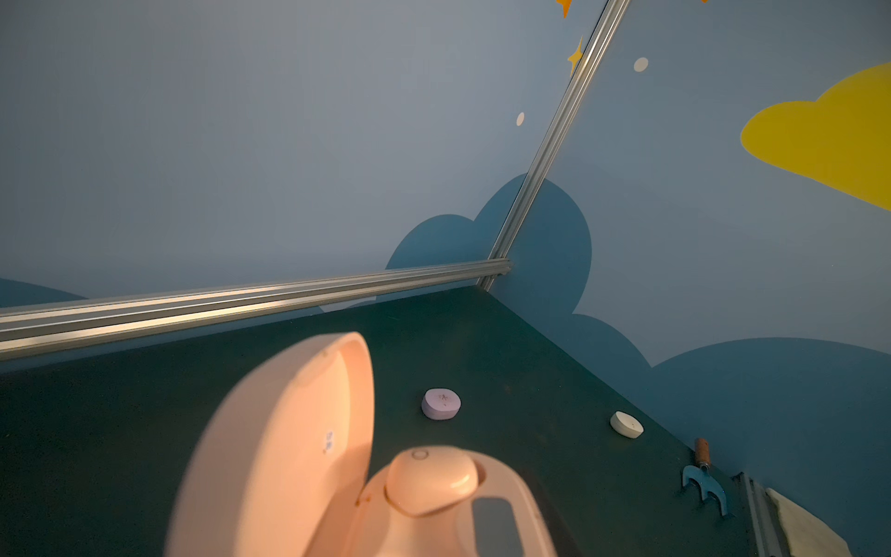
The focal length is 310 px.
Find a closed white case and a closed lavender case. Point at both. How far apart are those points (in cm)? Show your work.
Closed white case: at (627, 425), depth ≈ 60.6 cm
Closed lavender case: at (441, 404), depth ≈ 45.7 cm
Offset across the image ≈ 37.1 cm
Depth offset = 60.6 - 45.7 = 14.9 cm
Total distance = √(offset across the image² + depth offset²) = √(37.1² + 14.9²) = 40.0 cm
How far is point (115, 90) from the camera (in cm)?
26.5
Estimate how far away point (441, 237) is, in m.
0.698
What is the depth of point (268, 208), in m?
0.405
